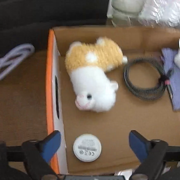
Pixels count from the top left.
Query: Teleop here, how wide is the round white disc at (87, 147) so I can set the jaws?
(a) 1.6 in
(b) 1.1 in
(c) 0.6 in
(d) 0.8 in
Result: a
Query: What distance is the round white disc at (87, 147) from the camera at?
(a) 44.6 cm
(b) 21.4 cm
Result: b
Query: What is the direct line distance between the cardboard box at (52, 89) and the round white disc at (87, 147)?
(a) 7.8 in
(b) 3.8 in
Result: b
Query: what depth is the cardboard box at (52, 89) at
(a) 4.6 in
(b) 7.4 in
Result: b
